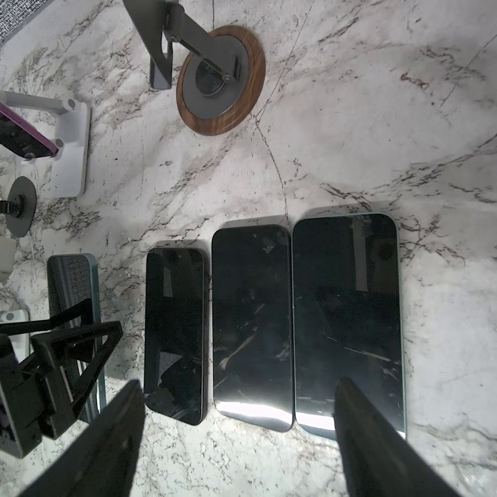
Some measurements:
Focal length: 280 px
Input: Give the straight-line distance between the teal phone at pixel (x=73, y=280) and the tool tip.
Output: approximately 23.4cm
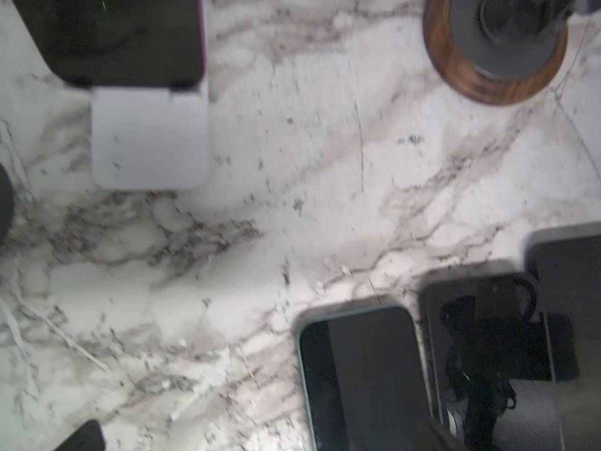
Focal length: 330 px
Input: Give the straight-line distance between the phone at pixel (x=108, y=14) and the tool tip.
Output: approximately 15.2cm
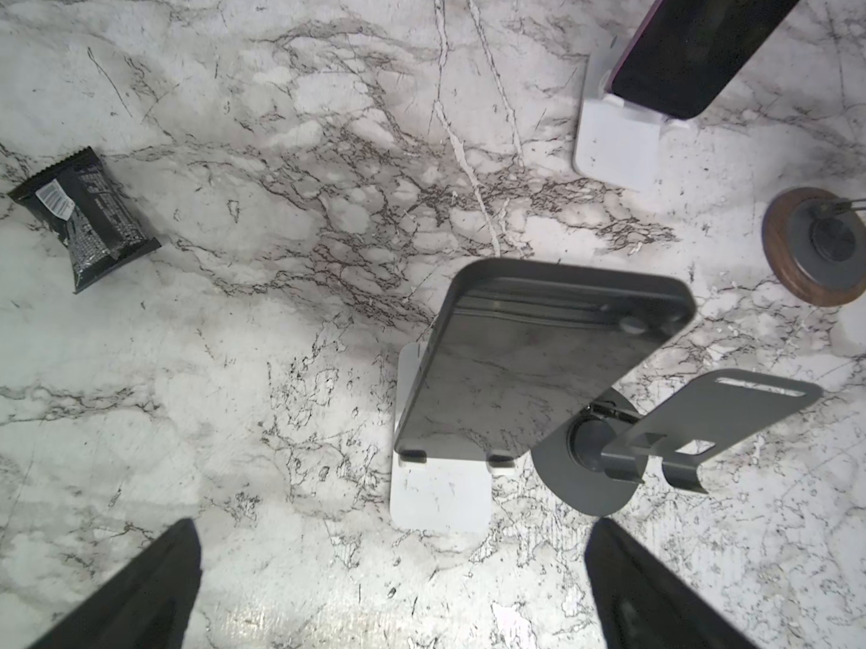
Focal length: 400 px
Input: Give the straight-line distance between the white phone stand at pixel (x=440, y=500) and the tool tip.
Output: approximately 17.3cm
